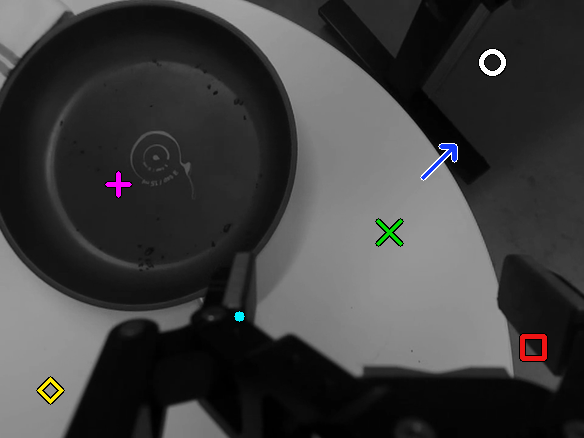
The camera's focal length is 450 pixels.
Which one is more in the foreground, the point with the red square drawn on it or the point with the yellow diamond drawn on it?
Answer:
The point with the red square drawn on it.
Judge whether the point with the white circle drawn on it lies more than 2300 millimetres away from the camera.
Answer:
No.
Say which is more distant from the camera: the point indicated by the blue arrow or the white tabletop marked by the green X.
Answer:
The point indicated by the blue arrow.
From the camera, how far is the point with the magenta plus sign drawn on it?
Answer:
489 millimetres.
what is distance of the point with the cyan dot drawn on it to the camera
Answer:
116 millimetres.
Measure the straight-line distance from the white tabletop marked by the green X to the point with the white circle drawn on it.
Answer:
980 millimetres.
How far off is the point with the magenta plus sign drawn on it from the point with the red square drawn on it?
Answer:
444 millimetres.
